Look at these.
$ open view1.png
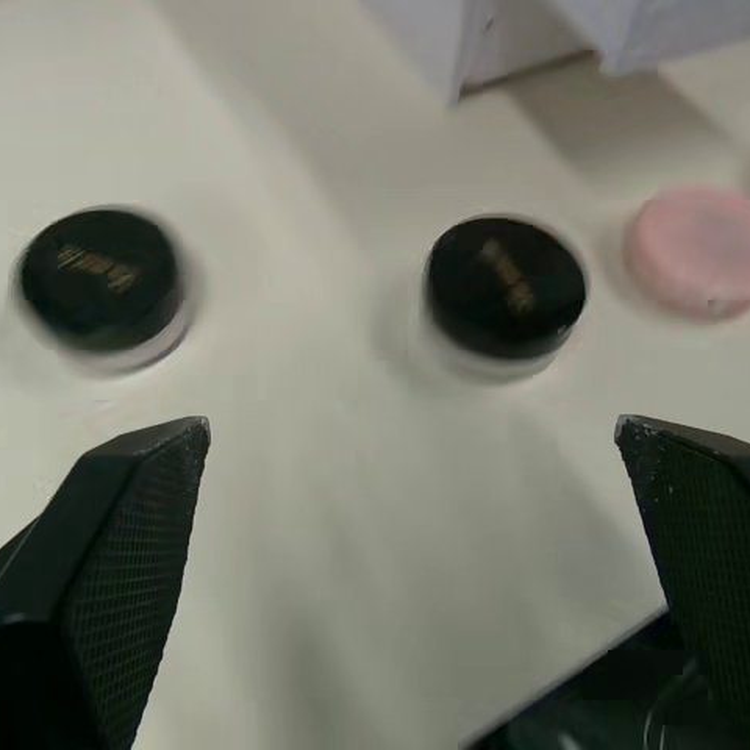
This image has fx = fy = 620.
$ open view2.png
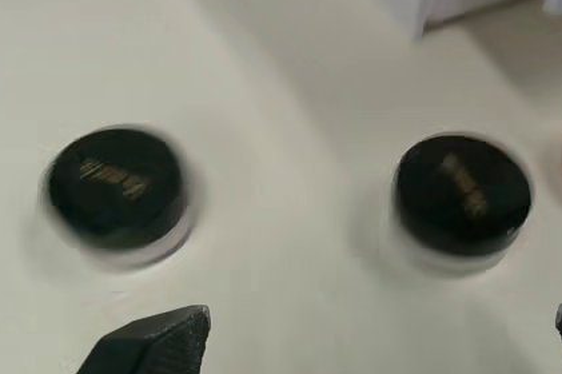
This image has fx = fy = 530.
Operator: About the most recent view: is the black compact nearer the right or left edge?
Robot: Right
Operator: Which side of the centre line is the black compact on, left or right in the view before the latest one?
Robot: Right
